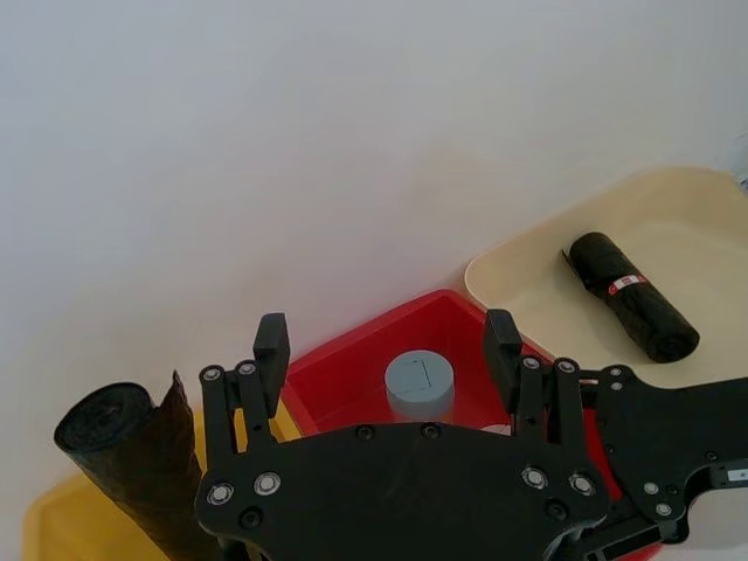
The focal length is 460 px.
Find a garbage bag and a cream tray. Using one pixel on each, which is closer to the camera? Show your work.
Garbage bag: pixel (630, 296), depth ≈ 43.5 cm
Cream tray: pixel (701, 199), depth ≈ 53.2 cm
Comparison: 43.5 < 53.2
Answer: garbage bag
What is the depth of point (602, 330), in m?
0.454
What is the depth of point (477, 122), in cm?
38.9
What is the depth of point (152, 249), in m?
0.304
